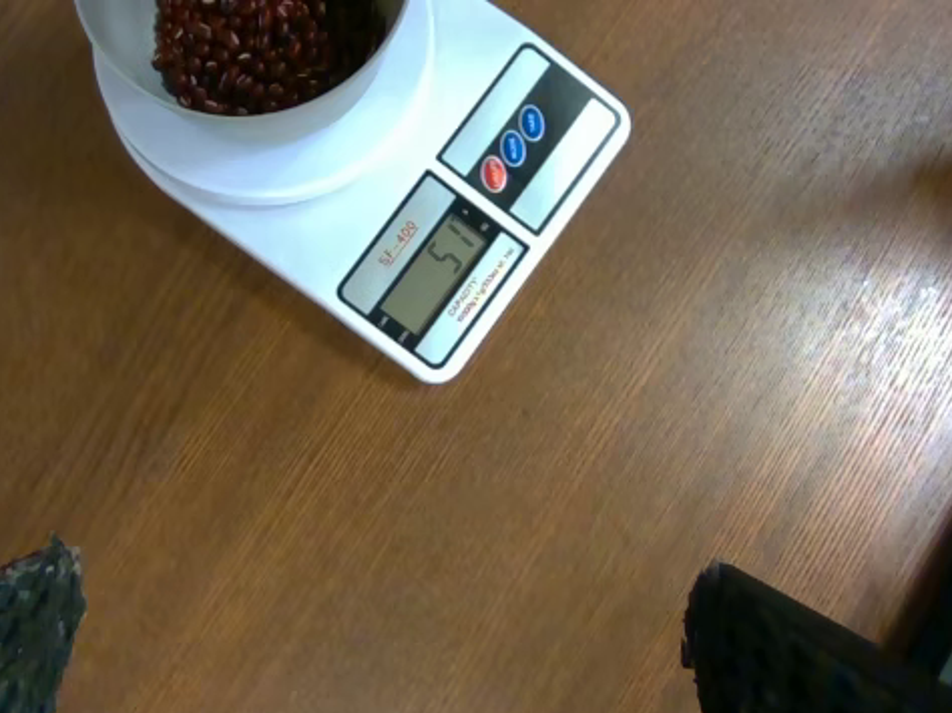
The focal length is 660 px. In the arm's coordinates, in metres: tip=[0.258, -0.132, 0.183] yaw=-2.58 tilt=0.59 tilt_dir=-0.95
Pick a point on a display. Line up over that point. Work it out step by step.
Display: pixel (448, 254)
Where the gripper would land: (410, 496)
Gap right in the picture ≈ 0.016 m
Gap up in the picture ≈ 0.104 m
Picture right, in the arm's axes = (cos(yaw), sin(yaw)) = (cos(-2.58), sin(-2.58)) = (-0.846, -0.533)
Picture up, in the arm's axes = (-sin(yaw), cos(yaw)) = (0.533, -0.846)
Move = gap right × picture right + gap up × picture up = 0.016 × (-0.846, -0.533) + 0.104 × (0.533, -0.846) = (0.042, -0.097) m
New position = tip + move = (0.258, -0.132) + (0.042, -0.097) = (0.300, -0.229) m
Distance to move = √(0.042² + (-0.097)²) = 0.106 m
Lined up before the move (within 0.02 m)? 0.106 ≥ 0.02, so no
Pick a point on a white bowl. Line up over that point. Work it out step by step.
White bowl: pixel (119, 39)
Where the gripper would land: (410, 496)
Gap right in the picture ≈ -0.109 m
Gap up in the picture ≈ 0.172 m
Picture right, in the arm's axes = (cos(yaw), sin(yaw)) = (cos(-2.58), sin(-2.58)) = (-0.846, -0.533)
Picture up, in the arm's axes = (-sin(yaw), cos(yaw)) = (0.533, -0.846)
Move = gap right × picture right + gap up × picture up = -0.109 × (-0.846, -0.533) + 0.172 × (0.533, -0.846) = (0.184, -0.087) m
New position = tip + move = (0.258, -0.132) + (0.184, -0.087) = (0.442, -0.219) m
Distance to move = √(0.184² + (-0.087)²) = 0.204 m
Lined up before the move (within 0.02 m)? 0.204 ≥ 0.02, so no
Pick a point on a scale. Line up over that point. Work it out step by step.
Scale: pixel (404, 209)
Where the gripper would land: (410, 496)
Gap right in the picture ≈ -0.002 m
Gap up in the picture ≈ 0.122 m
Picture right, in the arm's axes = (cos(yaw), sin(yaw)) = (cos(-2.58), sin(-2.58)) = (-0.846, -0.533)
Picture up, in the arm's axes = (-sin(yaw), cos(yaw)) = (0.533, -0.846)
Move = gap right × picture right + gap up × picture up = -0.002 × (-0.846, -0.533) + 0.122 × (0.533, -0.846) = (0.067, -0.102) m
New position = tip + move = (0.258, -0.132) + (0.067, -0.102) = (0.325, -0.234) m
Distance to move = √(0.067² + (-0.102)²) = 0.122 m
Lined up before the move (within 0.02 m)? 0.122 ≥ 0.02, so no
